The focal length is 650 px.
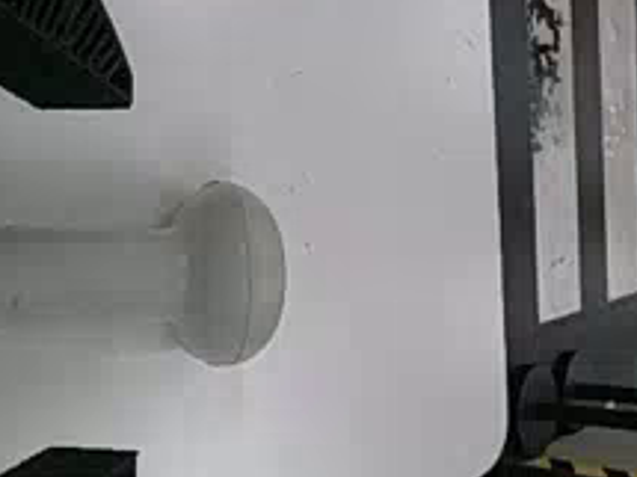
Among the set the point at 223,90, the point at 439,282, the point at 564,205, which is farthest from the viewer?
the point at 564,205

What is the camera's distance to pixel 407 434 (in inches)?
15.69

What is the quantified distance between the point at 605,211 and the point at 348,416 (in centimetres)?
273.5

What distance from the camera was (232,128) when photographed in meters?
0.31

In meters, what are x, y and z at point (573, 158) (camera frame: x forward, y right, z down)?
(2.523, 1.023, -0.321)

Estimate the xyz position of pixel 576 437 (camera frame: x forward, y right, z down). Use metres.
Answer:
(2.204, 0.927, 0.714)

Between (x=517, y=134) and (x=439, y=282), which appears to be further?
(x=517, y=134)

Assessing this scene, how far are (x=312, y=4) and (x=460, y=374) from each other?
0.26 m

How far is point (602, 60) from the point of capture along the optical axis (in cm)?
279.6

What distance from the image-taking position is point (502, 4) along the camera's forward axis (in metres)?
2.12

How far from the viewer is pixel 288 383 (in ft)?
1.07

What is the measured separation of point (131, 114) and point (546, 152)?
2.27 metres

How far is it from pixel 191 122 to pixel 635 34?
3424mm

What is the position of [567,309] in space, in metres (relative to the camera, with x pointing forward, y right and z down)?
(2.438, 0.977, 0.278)

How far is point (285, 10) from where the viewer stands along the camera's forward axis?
0.34m

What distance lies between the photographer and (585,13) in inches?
104.33

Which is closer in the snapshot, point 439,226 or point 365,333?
point 365,333

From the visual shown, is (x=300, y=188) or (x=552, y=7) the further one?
(x=552, y=7)

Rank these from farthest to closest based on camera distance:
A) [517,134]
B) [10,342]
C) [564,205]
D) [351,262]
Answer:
[564,205] → [517,134] → [351,262] → [10,342]

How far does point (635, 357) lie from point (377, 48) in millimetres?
3151

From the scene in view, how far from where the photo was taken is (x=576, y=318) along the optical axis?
98.63 inches

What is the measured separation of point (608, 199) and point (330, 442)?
9.143 feet

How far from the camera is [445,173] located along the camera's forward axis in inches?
17.33
